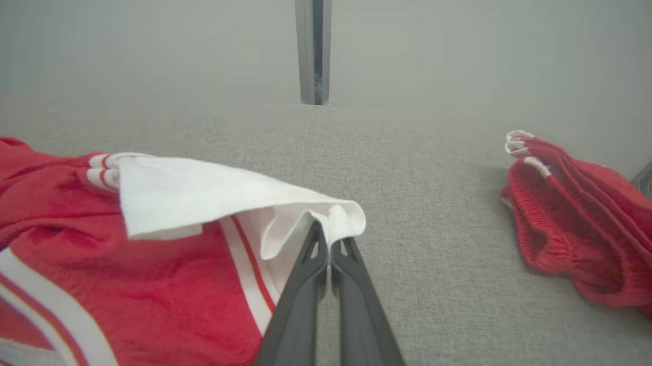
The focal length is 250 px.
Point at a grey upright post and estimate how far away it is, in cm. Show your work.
Position in the image: (308, 51)
Endpoints: (298, 52), (330, 52)
Size in the image = 330 − 298 = 32 px
Actual size ≈ 7.2 cm
Depth = focal length × actual size ÷ size in the image = 250 × 7.2 ÷ 32 = 56.2 cm
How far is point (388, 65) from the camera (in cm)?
56.9
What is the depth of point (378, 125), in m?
0.311
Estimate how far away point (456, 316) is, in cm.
14.5
